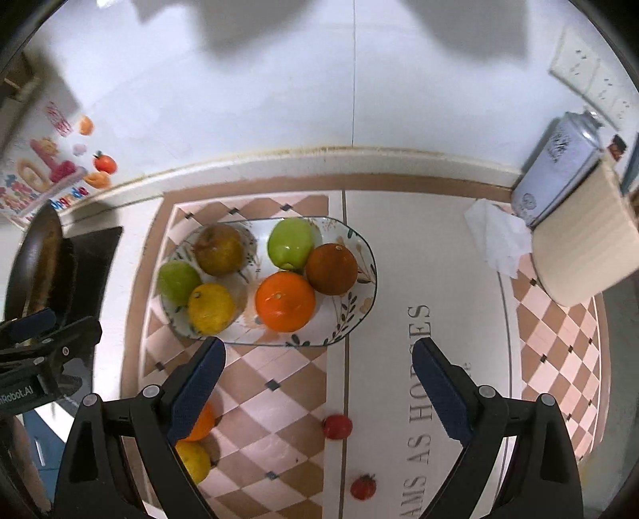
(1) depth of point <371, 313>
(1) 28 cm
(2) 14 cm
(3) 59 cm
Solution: 1
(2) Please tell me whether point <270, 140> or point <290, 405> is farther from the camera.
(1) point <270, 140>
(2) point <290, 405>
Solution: 1
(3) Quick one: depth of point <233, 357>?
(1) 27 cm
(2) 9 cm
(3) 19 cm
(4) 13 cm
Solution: 1
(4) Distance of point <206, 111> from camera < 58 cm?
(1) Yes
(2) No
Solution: 1
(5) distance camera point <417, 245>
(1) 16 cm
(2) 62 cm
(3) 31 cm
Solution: 3
